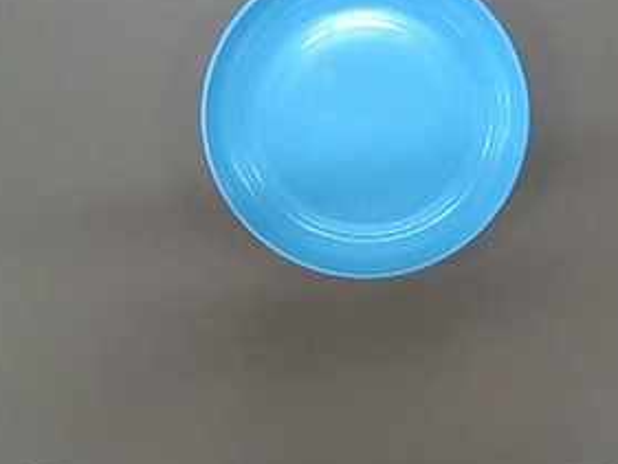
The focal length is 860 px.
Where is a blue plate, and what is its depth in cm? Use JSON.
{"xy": [366, 115], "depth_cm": 53.4}
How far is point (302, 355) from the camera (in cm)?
56.6
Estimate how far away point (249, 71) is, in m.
0.52
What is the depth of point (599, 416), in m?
0.58
